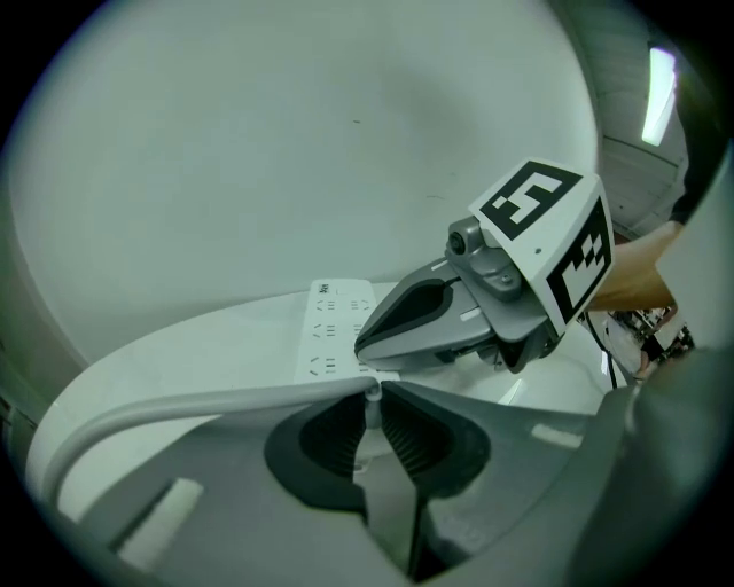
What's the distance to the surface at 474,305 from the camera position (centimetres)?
The depth is 9.6 cm.
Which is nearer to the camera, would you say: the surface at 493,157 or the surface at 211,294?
Closer: the surface at 211,294
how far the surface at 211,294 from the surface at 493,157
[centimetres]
~61.4 cm
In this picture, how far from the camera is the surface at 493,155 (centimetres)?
About 28.4 cm.
